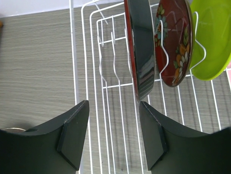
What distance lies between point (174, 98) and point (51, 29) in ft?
1.290

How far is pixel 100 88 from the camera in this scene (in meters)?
0.367

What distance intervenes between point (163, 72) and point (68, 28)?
0.296 m

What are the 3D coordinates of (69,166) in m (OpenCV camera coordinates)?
(-0.028, 0.049, 0.090)

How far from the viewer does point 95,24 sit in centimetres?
39.2

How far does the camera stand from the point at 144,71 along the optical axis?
0.567ft

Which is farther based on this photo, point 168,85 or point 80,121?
point 168,85

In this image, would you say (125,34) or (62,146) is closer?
(62,146)

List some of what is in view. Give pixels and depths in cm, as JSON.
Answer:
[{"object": "lime green plate", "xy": [213, 37], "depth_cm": 22.9}, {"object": "upright dark-red-rimmed plate", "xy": [140, 45], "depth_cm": 15.6}]

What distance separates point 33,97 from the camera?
42.7 centimetres

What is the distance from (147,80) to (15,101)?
437 millimetres

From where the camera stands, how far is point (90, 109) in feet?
1.209

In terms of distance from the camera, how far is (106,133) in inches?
13.72

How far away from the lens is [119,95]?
348 mm

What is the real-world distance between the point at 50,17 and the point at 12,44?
0.524 ft

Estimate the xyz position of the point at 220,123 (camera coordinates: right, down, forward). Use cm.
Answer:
(20.2, 6.9, 28.0)

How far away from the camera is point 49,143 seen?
0.063m

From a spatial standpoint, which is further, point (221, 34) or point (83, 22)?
point (83, 22)
